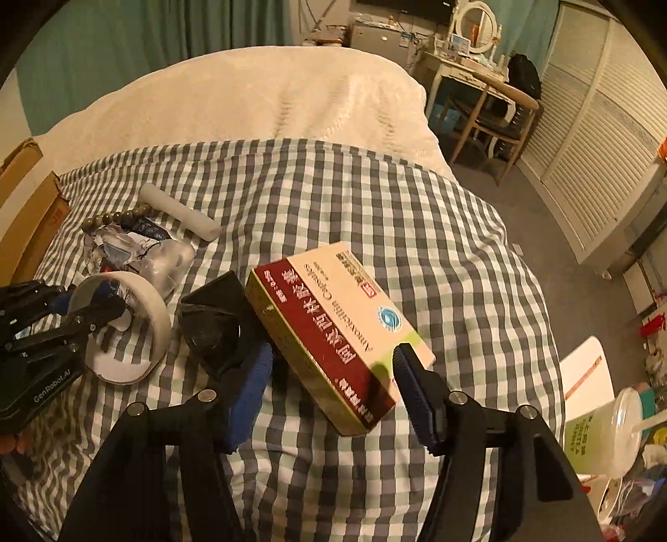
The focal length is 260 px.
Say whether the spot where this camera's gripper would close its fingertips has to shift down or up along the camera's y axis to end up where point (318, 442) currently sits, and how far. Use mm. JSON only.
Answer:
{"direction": "down", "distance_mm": 61}

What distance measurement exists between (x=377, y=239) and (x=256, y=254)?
0.10m

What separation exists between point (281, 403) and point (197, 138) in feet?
1.05

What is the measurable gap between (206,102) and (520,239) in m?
1.58

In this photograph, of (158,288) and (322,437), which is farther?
(158,288)

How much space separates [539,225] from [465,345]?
1.80 meters

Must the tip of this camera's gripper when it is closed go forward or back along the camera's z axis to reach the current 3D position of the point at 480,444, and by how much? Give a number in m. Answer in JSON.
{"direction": "back", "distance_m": 0.080}

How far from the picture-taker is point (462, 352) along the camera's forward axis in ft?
0.50

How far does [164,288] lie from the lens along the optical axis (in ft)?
0.55

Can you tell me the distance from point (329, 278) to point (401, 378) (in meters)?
0.07

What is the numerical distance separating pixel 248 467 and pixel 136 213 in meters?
0.24

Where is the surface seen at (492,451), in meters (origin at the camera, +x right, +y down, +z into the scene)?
(0.103, 0.111, 0.115)

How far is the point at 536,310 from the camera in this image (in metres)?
0.17

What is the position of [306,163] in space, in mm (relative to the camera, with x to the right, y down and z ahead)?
(-26, -113, 230)

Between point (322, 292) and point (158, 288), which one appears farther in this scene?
point (158, 288)

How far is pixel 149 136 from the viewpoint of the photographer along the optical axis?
0.842 ft

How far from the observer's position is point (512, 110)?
1295mm

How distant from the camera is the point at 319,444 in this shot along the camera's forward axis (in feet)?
0.43

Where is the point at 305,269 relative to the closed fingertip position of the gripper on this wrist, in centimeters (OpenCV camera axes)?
(-1.7, -4.2, 1.2)

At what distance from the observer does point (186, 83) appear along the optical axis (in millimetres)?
289

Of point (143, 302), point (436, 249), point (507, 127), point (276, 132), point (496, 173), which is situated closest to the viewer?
point (143, 302)

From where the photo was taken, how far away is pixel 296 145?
0.24 meters

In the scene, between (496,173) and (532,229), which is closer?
(532,229)

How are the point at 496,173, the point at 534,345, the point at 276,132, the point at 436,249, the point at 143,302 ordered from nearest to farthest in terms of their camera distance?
the point at 143,302 < the point at 534,345 < the point at 436,249 < the point at 276,132 < the point at 496,173

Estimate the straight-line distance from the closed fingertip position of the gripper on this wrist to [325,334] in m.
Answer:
0.01

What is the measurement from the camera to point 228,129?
0.27 meters

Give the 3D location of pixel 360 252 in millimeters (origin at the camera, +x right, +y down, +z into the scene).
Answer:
(21, -21, 199)
